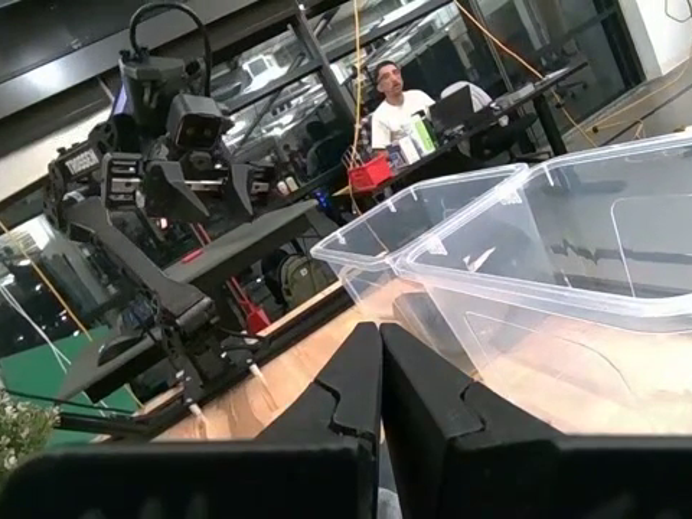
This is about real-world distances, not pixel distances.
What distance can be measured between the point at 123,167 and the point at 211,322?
35.5cm

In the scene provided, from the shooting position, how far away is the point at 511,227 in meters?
0.42

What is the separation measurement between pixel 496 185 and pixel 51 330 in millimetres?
3872

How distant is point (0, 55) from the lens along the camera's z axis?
3009 mm

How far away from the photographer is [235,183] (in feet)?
1.61

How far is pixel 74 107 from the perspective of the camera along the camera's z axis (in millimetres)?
3276

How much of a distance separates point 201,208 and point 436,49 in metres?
3.92

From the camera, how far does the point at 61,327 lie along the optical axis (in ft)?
11.33

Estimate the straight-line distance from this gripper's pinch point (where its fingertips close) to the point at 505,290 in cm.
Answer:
15.9

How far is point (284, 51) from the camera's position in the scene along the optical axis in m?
3.64

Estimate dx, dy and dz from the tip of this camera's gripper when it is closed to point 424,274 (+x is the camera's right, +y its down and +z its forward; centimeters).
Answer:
(4.6, -0.8, 21.9)

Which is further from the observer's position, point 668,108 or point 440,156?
point 668,108

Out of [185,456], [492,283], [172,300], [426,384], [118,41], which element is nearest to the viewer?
[185,456]

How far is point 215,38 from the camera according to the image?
3.48 meters

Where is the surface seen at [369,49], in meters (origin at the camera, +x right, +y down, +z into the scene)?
(0.188, -1.678, 3.731)

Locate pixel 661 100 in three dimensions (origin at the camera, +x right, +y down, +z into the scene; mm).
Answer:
(2620, -1326, 3883)

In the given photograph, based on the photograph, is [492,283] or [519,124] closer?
[492,283]

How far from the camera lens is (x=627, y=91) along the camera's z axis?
4.30m

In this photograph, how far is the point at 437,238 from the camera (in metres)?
0.39

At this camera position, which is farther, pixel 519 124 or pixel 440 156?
pixel 519 124

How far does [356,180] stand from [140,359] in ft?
6.09

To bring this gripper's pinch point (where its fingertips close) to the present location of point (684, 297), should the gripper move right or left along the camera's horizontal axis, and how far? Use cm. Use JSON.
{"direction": "right", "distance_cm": 11.5}

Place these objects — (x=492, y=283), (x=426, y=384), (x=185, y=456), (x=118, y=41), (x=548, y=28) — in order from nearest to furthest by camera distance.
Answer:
(x=185, y=456)
(x=426, y=384)
(x=492, y=283)
(x=118, y=41)
(x=548, y=28)

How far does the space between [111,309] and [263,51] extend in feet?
7.55

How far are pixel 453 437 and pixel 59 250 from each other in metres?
3.97

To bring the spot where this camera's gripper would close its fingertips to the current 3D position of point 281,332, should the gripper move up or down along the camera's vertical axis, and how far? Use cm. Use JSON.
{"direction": "down", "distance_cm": 11.0}

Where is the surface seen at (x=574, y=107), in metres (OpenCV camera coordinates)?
(2.027, -1.350, 4.147)
